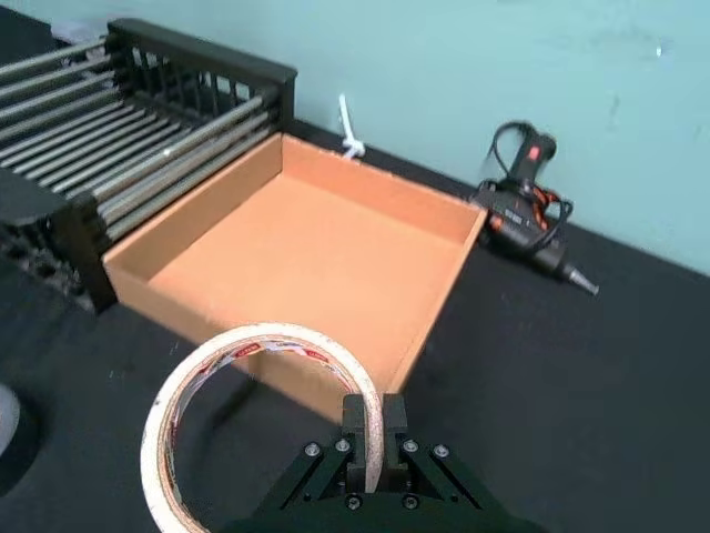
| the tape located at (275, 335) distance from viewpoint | 19.3 centimetres |
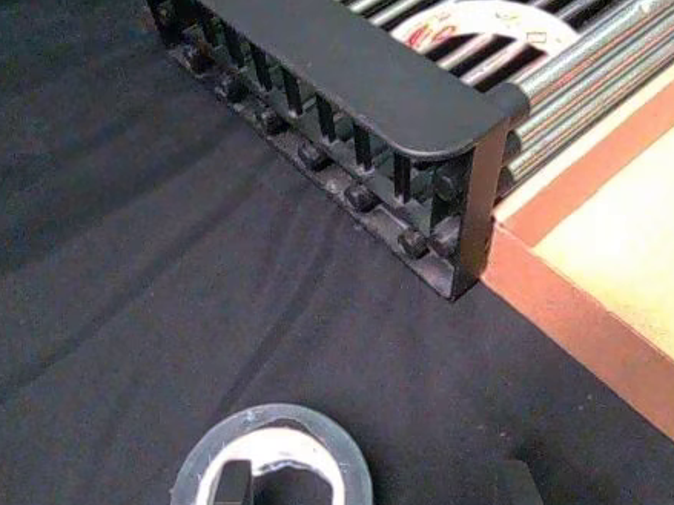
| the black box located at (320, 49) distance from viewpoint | 18.4 centimetres |
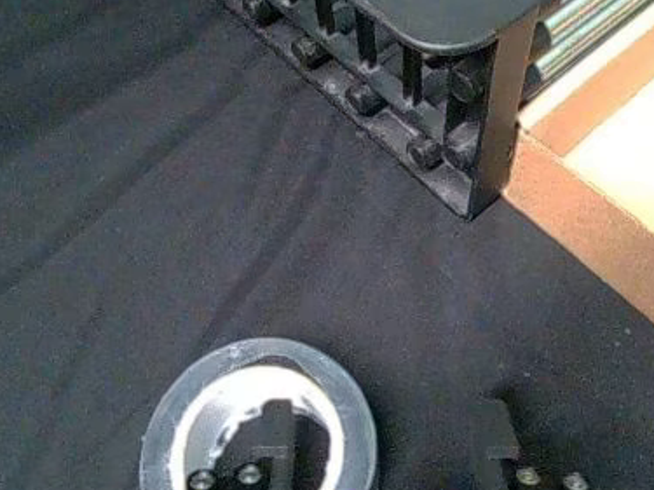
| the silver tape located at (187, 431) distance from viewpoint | 17.7 centimetres |
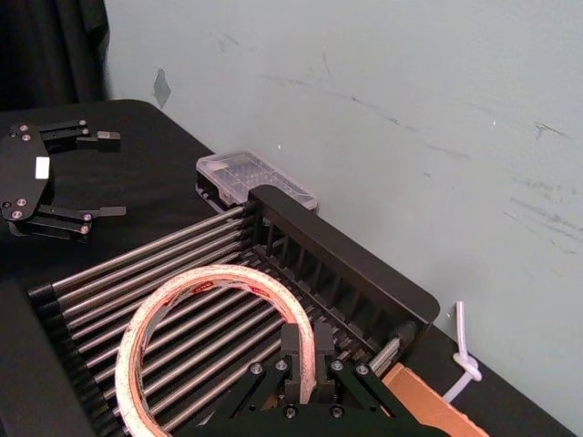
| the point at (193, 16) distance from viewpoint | 56.1 centimetres |
